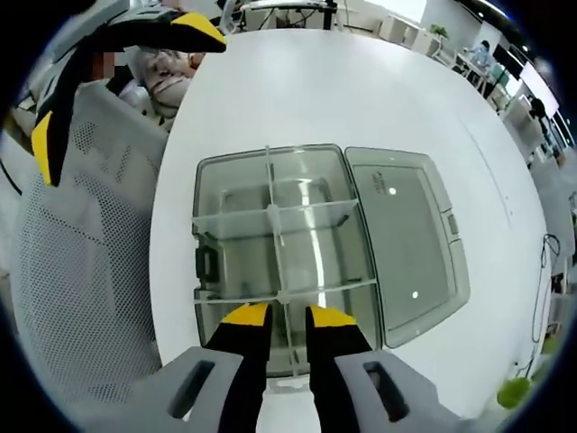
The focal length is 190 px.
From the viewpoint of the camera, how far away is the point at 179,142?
204 millimetres

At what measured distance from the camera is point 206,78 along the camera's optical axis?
0.862 feet

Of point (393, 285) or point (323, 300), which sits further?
point (323, 300)

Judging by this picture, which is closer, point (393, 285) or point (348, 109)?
point (393, 285)

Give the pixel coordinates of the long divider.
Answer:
(279,246)

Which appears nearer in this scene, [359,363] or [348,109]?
[359,363]

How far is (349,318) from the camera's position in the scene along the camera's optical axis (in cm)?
8.5

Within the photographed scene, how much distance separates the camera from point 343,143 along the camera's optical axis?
0.659ft

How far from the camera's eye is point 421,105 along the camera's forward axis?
0.247 meters

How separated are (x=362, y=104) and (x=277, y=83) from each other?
136mm

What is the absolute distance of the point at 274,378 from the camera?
0.285 feet

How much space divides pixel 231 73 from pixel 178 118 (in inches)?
5.43

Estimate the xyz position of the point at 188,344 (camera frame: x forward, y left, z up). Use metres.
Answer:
(0.129, 0.091, -0.113)

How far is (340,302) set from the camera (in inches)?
5.69

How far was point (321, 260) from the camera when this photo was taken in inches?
6.18

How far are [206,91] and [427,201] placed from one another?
34.9cm

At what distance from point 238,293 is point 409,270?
142 mm

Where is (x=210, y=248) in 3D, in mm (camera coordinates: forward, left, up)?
(135, 60, -21)
